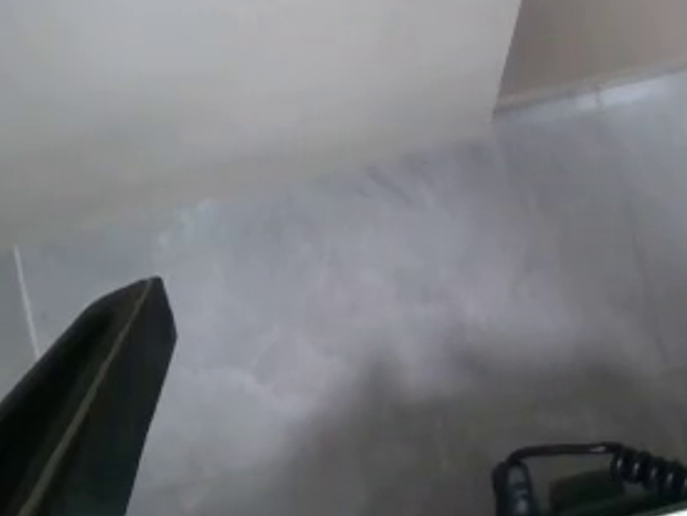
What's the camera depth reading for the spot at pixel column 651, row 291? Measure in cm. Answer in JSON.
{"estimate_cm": 69.8}

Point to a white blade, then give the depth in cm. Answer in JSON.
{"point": null, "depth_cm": null}

